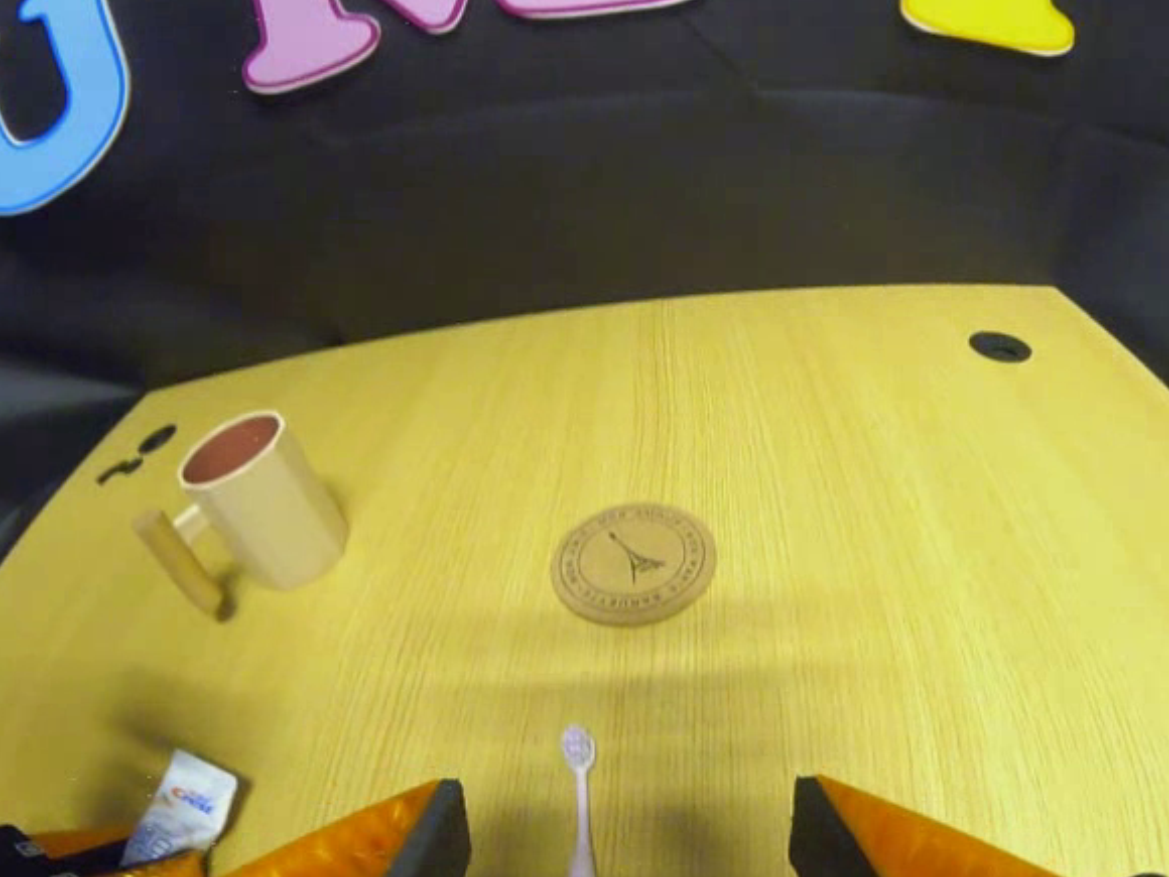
To find the cup in a copy of this photo flipped top-to-bottom, should you look on the left or right?
left
Moving the cup which way, right or left, would make it less off-centre in the picture?
right
